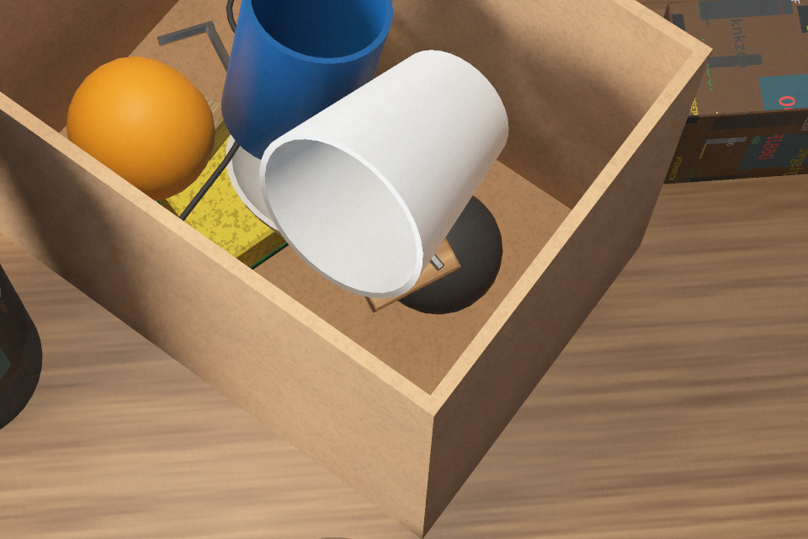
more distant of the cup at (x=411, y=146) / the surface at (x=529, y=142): The surface at (x=529, y=142).
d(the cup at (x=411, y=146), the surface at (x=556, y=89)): 15.0 centimetres.
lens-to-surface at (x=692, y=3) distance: 88.7 centimetres.
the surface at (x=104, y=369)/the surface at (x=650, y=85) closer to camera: The surface at (x=650, y=85).
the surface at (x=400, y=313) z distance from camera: 90.9 centimetres.
